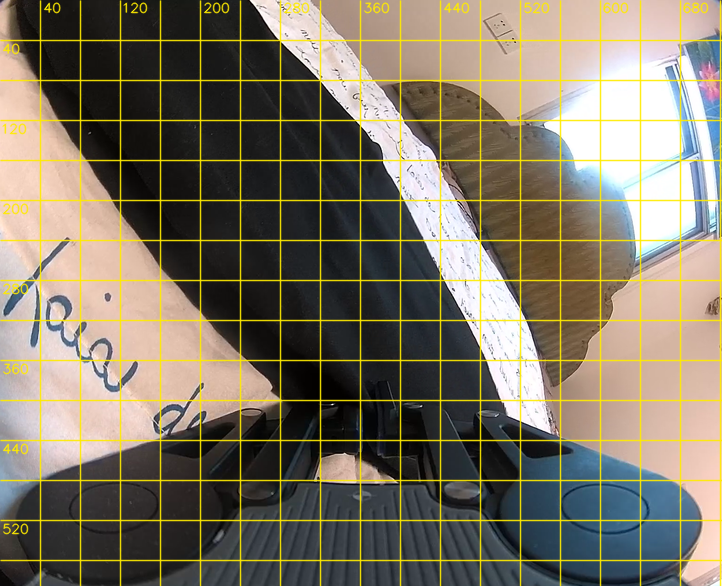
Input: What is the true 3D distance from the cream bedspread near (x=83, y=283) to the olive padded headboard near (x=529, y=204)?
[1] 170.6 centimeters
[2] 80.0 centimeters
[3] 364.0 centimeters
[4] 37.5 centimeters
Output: [1]
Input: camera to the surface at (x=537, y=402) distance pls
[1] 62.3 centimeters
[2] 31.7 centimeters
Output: [1]
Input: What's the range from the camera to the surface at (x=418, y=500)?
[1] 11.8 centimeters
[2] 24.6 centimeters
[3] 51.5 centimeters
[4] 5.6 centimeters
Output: [4]
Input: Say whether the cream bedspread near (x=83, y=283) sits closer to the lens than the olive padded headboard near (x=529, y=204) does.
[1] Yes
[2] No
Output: [1]
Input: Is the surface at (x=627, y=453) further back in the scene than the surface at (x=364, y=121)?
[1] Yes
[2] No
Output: [1]
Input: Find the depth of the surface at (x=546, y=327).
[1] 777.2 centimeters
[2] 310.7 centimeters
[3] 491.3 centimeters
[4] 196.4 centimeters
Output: [4]
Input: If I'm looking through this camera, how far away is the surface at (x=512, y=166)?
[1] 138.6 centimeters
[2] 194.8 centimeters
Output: [1]
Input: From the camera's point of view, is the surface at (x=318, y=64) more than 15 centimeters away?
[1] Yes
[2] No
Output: [1]
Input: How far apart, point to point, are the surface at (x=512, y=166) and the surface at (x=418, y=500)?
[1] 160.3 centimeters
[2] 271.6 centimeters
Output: [1]
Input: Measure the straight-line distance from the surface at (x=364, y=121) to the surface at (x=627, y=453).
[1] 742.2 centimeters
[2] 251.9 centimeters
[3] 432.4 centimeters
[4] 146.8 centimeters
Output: [2]
